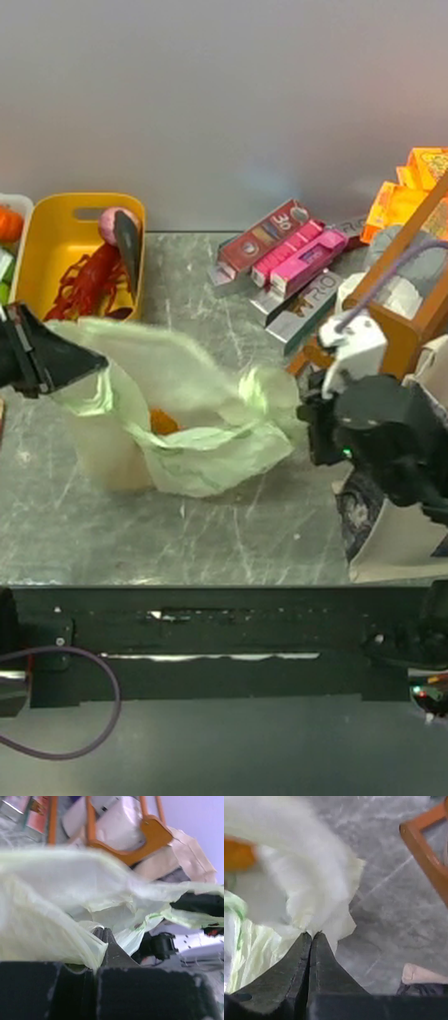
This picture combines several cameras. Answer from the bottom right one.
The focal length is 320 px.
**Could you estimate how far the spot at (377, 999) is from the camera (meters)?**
0.034 meters.

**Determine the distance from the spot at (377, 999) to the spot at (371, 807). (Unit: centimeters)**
Close to 47.8 centimeters.

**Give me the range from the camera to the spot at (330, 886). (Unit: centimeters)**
Its depth is about 16.0 centimeters.

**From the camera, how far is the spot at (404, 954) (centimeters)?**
It's roughly 43.6 centimeters from the lens.

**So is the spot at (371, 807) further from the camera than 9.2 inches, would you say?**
yes

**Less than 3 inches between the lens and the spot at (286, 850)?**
no

